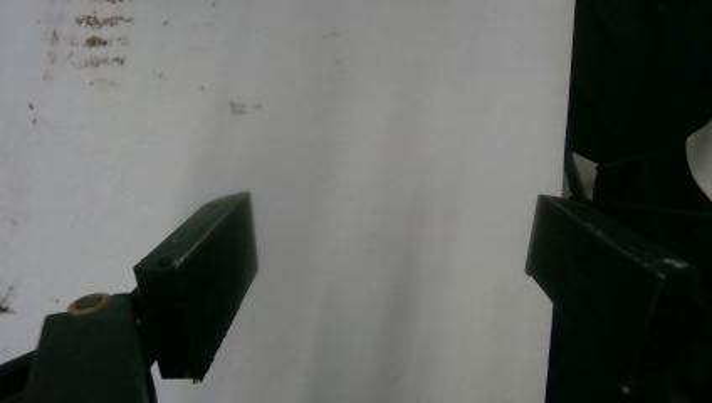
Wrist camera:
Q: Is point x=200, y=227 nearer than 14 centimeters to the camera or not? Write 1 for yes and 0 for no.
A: 1
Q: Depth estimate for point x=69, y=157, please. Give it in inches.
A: About 7.0 inches
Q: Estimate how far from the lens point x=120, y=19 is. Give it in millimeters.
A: About 185 millimeters
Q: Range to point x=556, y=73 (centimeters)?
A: About 18.5 centimeters
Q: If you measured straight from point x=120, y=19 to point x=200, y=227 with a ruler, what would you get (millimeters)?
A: About 168 millimeters
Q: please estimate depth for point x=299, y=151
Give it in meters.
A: About 0.180 meters
